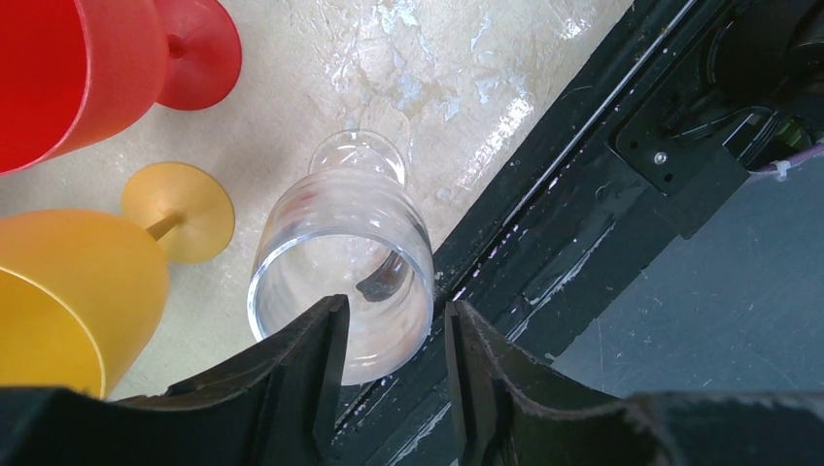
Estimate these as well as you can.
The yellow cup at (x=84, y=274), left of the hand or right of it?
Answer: left
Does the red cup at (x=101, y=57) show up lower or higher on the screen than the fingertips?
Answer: higher
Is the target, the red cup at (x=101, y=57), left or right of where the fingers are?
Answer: left
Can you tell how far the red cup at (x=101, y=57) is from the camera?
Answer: 11.6 cm
